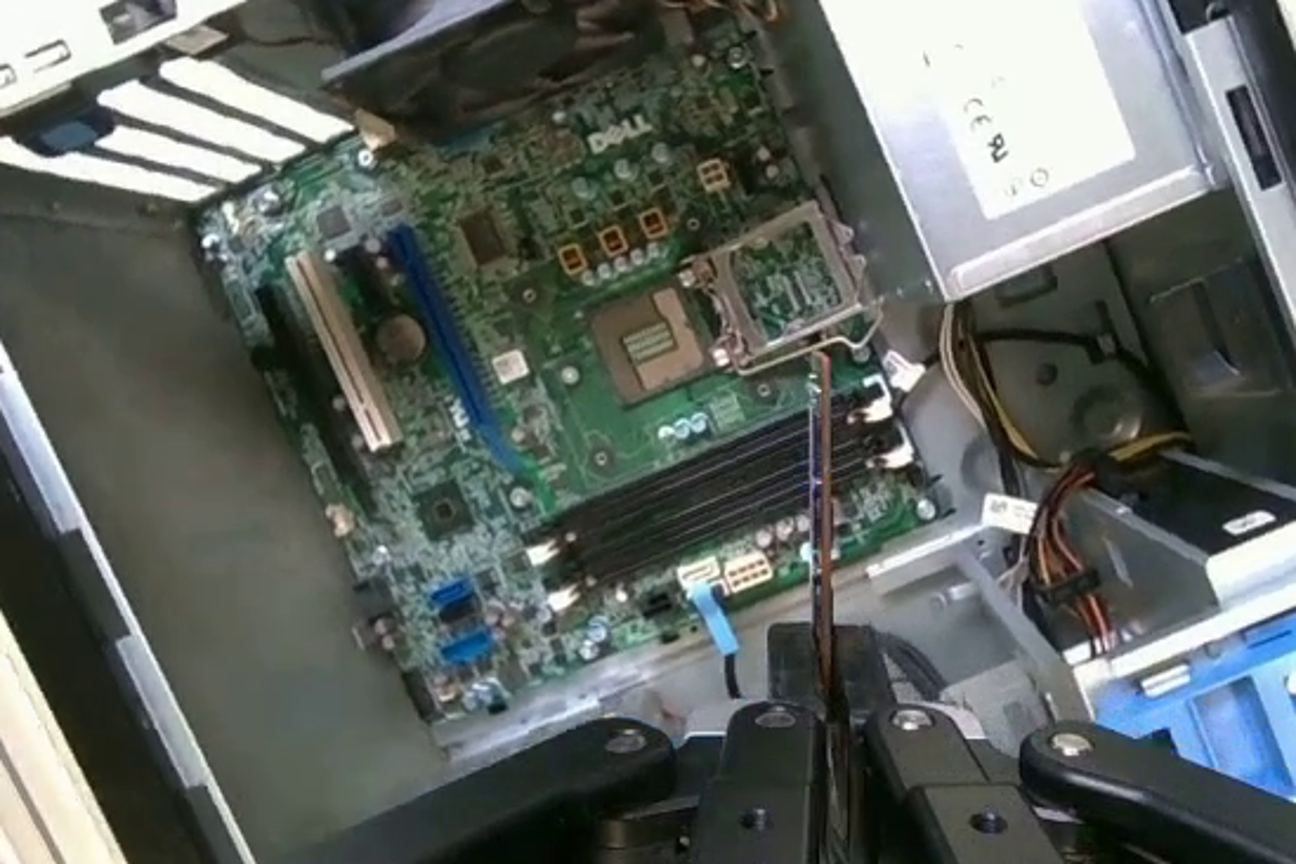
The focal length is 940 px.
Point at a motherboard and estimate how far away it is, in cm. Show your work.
Position in the image: (532, 331)
Opposite edges: (311, 471), (854, 252)
Apparent span = √((854 − 311)² + (471 − 252)²) = 585 px
Physical span ≈ 24.7 cm
Depth = focal length × physical span ÷ apparent span = 940 × 24.7 ÷ 585 = 39.7 cm
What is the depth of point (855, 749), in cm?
12.0
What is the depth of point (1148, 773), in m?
0.102
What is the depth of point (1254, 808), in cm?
9.3
